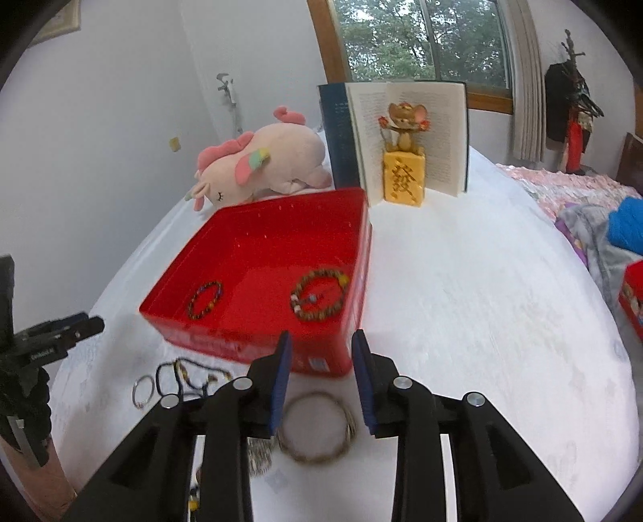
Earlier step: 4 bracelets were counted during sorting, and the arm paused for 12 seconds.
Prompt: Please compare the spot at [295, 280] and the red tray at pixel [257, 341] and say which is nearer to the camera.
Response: the red tray at pixel [257, 341]

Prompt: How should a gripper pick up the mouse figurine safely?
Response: Grip it gently around its sturdy yellow base and keep it upright.

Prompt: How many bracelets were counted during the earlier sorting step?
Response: The earlier step counted 4 bracelets.

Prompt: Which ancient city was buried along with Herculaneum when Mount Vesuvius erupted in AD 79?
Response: Pompeii was buried in that eruption.

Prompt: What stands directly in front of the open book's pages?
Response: a mouse figurine on a yellow block

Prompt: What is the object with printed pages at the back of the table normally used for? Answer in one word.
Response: Reading

